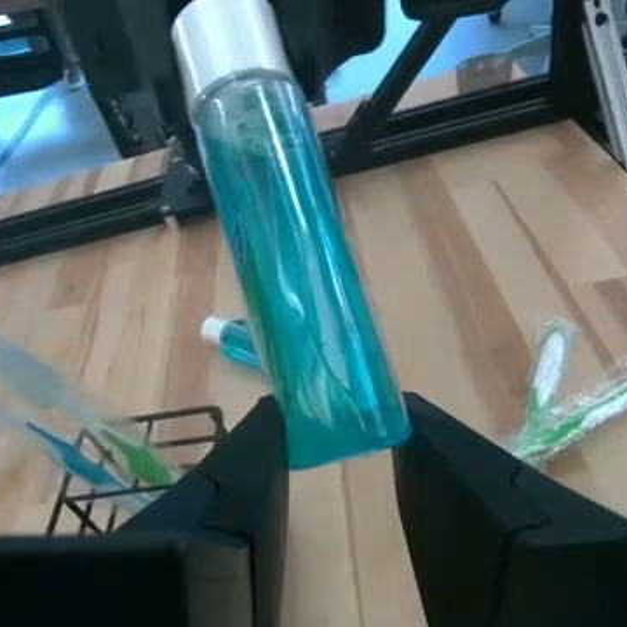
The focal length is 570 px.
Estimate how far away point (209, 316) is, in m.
0.471
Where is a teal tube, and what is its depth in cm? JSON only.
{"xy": [293, 286], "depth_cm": 8.6}
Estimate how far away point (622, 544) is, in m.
0.043
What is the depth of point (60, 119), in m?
3.337
